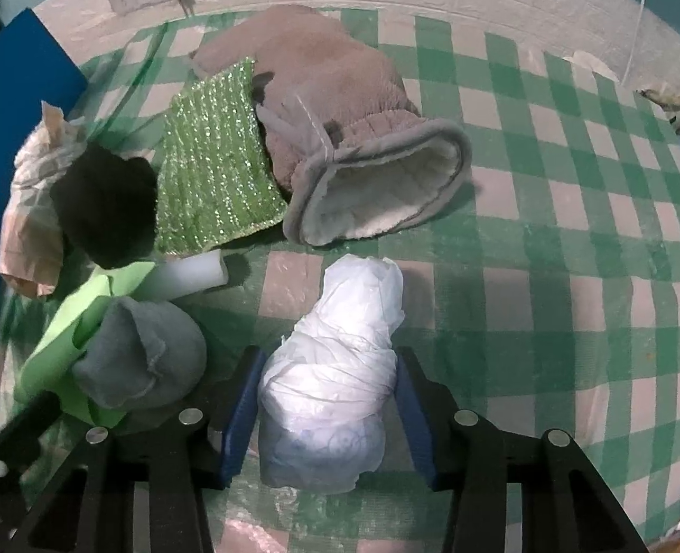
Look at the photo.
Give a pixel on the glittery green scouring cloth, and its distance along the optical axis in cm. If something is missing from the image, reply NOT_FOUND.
(214, 164), 15 centimetres
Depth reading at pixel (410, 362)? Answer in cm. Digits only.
10
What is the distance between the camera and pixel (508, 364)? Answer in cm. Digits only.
15
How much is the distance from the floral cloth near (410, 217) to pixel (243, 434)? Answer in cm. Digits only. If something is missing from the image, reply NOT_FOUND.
NOT_FOUND
